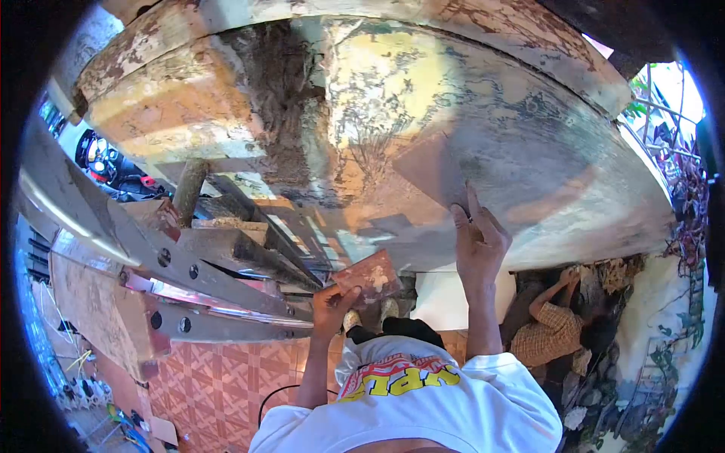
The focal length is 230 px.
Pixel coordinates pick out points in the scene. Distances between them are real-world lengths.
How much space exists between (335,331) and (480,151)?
15.42 inches

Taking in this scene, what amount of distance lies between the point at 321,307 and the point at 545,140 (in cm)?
44.7

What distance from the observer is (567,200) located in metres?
0.366

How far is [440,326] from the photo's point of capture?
142.1 centimetres

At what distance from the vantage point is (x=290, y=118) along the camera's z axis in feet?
0.889

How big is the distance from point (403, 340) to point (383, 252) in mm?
344

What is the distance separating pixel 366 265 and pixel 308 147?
0.702ft

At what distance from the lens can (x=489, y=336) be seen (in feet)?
1.065

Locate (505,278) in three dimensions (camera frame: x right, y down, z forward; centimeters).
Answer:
(96.7, 31.4, 143.0)

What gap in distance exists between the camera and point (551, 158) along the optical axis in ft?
0.819

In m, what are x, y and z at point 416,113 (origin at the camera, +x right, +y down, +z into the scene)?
(0.047, -0.123, 0.209)

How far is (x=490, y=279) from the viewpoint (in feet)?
0.943

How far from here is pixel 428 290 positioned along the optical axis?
60.52 inches

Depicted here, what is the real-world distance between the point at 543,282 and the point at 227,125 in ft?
7.362

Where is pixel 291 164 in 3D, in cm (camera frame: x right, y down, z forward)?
(-12.0, -10.6, 33.0)

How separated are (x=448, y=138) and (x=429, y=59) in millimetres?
116

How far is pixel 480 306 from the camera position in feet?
0.994

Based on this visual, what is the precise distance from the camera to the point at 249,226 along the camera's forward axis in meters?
0.414
